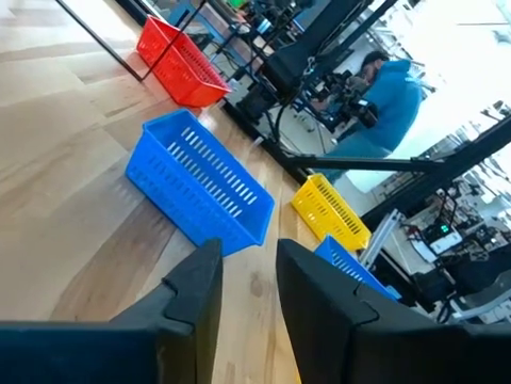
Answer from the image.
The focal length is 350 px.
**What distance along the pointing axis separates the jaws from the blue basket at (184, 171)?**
Approximately 8.0 inches.

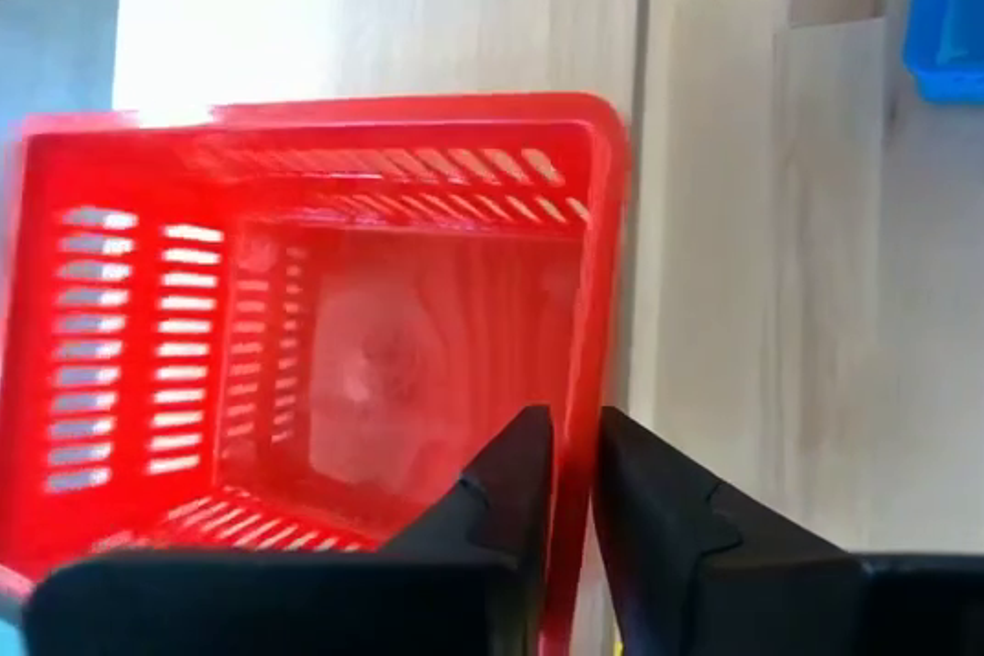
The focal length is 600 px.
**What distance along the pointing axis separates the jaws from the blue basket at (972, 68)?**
Approximately 4.8 inches.

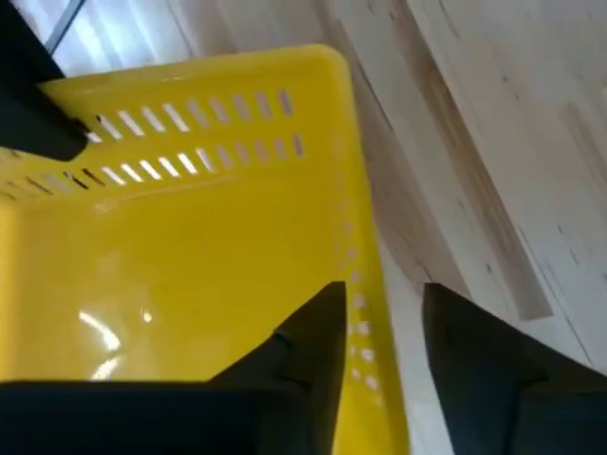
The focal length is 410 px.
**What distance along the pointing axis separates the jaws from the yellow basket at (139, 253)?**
Approximately 2.2 inches.

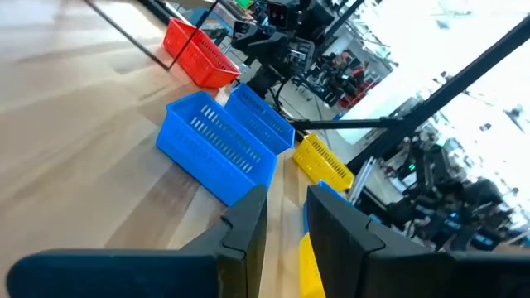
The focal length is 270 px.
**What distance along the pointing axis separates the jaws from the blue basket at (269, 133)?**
Approximately 15.3 inches.

